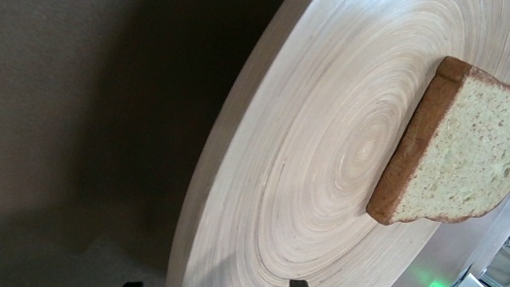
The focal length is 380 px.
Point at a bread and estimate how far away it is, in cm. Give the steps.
Pixel: (466, 152)
Edge pixels: (432, 220), (503, 83)
Size in pixels = √((503 − 432)² + (220 − 83)²) = 154 px
Real size ≈ 10.8 cm
Distance = focal length × real size / size in pixels = 380 × 10.8 / 154 = 26.6 cm
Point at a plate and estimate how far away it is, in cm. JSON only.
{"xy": [316, 161], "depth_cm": 19.4}
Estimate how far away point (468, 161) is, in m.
0.263
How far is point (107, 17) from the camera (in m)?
0.106
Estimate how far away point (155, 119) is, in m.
0.134
